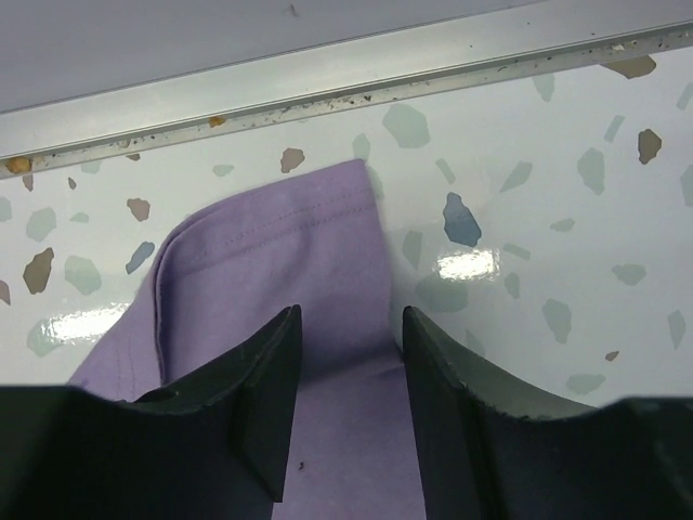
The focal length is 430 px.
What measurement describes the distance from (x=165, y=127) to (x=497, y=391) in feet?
0.60

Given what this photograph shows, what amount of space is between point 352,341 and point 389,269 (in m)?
0.03

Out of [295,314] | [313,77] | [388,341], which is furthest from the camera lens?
[313,77]

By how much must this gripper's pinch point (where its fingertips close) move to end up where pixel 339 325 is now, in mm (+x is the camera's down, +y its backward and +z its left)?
(5, -14, 5)

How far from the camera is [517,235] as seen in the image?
16.1cm

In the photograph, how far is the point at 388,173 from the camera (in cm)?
16.6

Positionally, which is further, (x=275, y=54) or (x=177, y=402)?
(x=275, y=54)

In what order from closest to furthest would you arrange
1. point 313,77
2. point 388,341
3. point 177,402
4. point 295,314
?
1. point 177,402
2. point 295,314
3. point 388,341
4. point 313,77

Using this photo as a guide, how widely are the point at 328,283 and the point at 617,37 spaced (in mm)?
153

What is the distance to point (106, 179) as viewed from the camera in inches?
6.95

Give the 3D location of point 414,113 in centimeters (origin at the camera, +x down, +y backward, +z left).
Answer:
(-5.9, -16.5, -2.3)

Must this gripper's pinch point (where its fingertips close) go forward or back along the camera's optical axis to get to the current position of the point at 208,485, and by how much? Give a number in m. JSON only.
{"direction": "back", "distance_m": 0.089}

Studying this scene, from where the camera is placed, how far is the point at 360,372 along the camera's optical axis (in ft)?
0.54

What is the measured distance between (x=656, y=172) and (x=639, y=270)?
3.7 centimetres

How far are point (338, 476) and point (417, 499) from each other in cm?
3.2

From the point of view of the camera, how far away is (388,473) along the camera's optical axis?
0.546ft

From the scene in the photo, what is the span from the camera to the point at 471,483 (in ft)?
0.21

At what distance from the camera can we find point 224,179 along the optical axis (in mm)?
172

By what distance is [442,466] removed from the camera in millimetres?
80

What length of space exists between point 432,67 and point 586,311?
0.12 meters

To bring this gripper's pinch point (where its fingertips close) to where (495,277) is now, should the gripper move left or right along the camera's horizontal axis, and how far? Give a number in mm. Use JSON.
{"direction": "right", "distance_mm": 55}

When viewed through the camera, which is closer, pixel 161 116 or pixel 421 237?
pixel 421 237

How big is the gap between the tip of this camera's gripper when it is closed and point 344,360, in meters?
0.02

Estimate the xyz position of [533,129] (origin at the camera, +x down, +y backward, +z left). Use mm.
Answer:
(-52, -160, -68)

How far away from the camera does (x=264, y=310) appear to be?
6.56 inches

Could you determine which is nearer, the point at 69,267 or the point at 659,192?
the point at 659,192

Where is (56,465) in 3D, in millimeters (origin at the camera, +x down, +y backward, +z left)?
(15, -32, 23)
